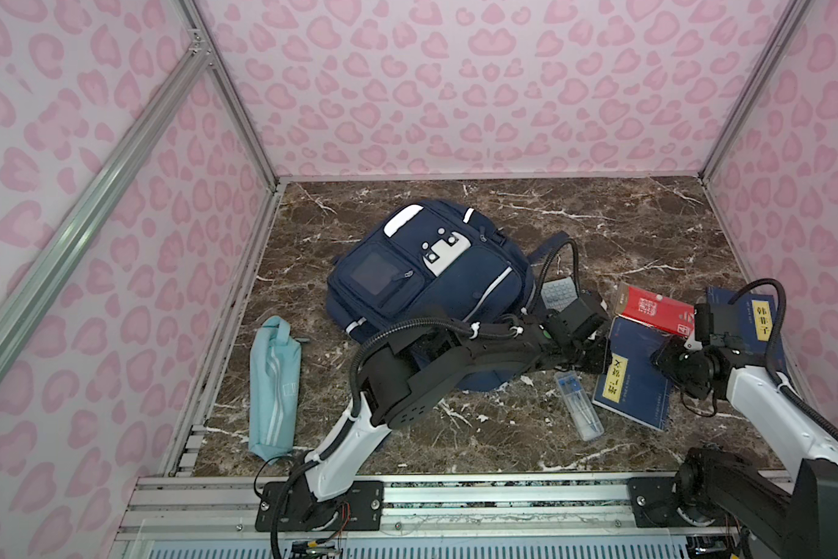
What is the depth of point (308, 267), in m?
1.062
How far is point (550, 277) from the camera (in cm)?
103.7
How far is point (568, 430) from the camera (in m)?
0.827
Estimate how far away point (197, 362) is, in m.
0.956
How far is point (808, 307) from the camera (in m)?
0.935
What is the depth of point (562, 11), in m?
0.936
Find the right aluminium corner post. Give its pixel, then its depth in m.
(793, 16), 0.905 m
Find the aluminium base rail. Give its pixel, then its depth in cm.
(215, 518), 73.8 cm
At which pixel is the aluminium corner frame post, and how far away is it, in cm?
(206, 44), 93.2 cm
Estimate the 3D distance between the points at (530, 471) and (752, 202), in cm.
81.1
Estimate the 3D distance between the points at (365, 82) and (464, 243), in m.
0.433
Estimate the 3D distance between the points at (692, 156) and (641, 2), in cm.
48.5
